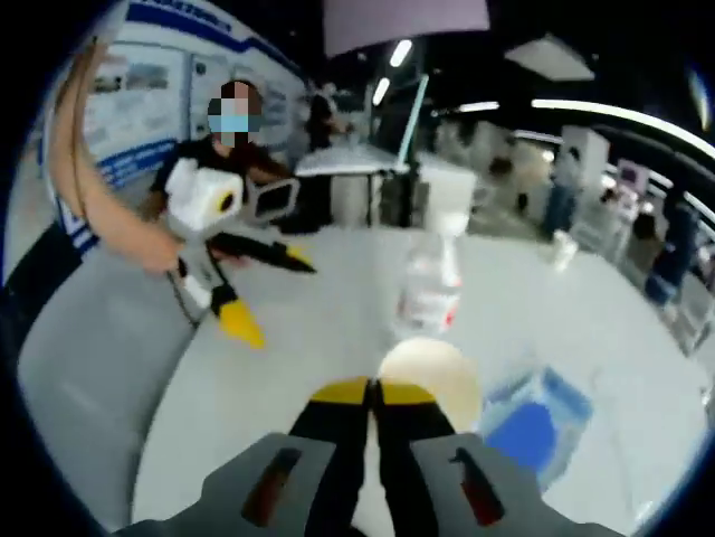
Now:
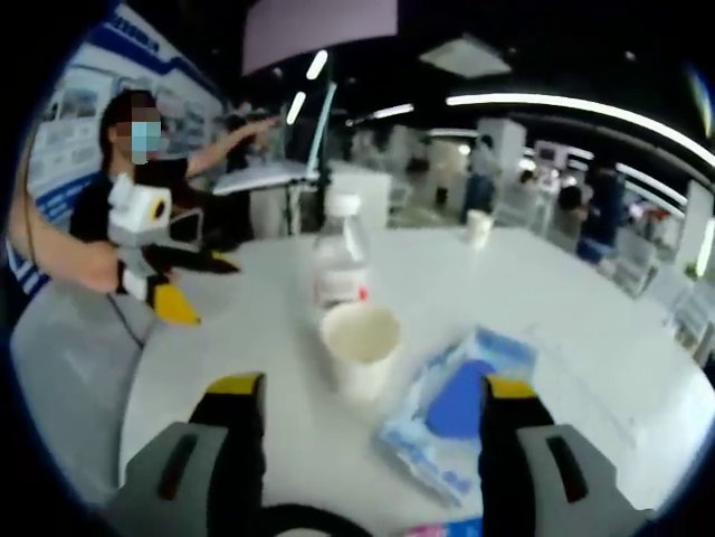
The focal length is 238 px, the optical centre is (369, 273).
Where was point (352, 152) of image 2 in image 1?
[437, 144]
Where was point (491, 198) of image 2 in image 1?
[571, 213]
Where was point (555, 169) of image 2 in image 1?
[635, 192]
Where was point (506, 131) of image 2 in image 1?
[590, 143]
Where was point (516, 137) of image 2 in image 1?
[600, 151]
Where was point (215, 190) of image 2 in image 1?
[297, 170]
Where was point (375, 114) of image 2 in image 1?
[461, 108]
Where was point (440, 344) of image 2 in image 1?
[508, 377]
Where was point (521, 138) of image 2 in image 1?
[604, 152]
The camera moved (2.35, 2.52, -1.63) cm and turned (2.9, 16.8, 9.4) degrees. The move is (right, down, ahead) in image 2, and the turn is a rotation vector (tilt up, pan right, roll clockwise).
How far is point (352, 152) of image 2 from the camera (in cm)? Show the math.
Match in image 1: (437, 144)
Lens distortion: too large to triangulate
Depth: about 430.7 cm
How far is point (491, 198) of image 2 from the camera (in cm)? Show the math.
Match in image 1: (571, 213)
Lens distortion: too large to triangulate
Depth: about 298.1 cm
